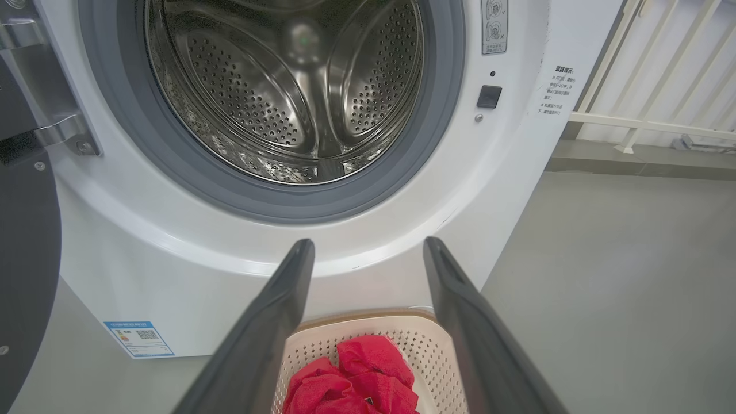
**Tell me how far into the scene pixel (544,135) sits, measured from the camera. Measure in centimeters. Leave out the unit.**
30

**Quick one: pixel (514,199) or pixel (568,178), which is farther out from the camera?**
pixel (568,178)

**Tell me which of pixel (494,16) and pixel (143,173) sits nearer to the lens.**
pixel (494,16)

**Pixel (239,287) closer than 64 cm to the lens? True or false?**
true

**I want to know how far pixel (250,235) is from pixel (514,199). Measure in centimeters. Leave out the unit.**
33

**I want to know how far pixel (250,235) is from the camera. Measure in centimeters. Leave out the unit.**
34

